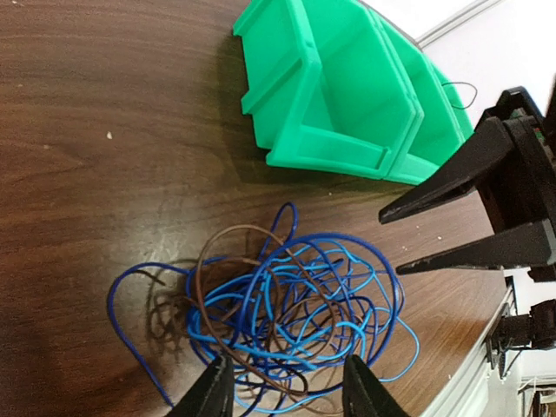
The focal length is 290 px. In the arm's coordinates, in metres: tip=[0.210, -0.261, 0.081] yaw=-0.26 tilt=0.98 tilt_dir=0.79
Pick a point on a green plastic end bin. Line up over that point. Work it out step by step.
Green plastic end bin: at (331, 99)
Spot straight below the gripper: (212, 352)
Offset right in the image: about 0.099 m
Offset up in the image: about 0.230 m
Image right, in the arm's axes = (cos(yaw), sin(yaw)) = (cos(-0.26), sin(-0.26)) = (0.966, -0.257)
Image up, in the arm's axes = (-sin(yaw), cos(yaw)) = (0.257, 0.966)
Move = offset right * image right + offset up * image up = 0.099 * (0.966, -0.257) + 0.230 * (0.257, 0.966) = (0.155, 0.197) m
New position = tip + move = (0.210, -0.261) + (0.155, 0.197) = (0.365, -0.064) m
Distance to move = sqrt(0.155^2 + 0.197^2) = 0.251 m
Lined up to begin with (within 0.02 m)? 0.251 >= 0.02, so no
